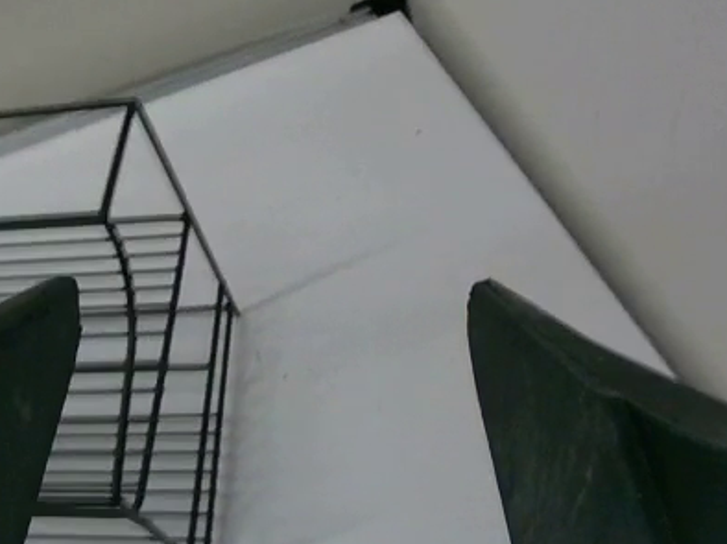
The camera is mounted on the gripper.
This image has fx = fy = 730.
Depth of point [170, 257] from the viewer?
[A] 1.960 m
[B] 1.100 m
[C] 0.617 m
C
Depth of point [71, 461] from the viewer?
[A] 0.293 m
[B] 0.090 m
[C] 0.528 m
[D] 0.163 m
C
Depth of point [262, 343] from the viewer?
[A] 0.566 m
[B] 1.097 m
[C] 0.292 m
A
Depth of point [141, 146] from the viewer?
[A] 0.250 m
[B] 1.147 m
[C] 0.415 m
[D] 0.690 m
D
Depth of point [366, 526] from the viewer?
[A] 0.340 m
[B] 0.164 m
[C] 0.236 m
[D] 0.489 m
D
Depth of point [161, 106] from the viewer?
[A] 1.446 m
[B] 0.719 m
B
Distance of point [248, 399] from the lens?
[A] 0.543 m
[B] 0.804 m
A
